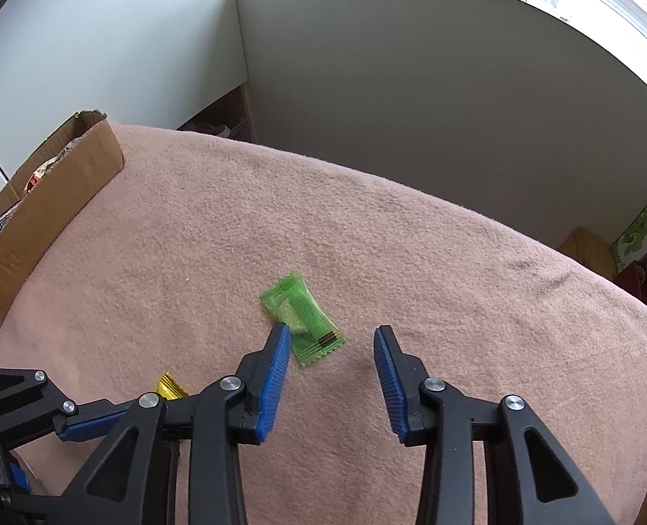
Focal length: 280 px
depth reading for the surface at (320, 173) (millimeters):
196
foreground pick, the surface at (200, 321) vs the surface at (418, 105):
surface at (200, 321)
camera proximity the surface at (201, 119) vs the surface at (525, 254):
surface at (525, 254)
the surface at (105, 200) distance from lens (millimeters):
200
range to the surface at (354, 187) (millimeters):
188
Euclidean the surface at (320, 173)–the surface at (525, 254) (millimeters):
159
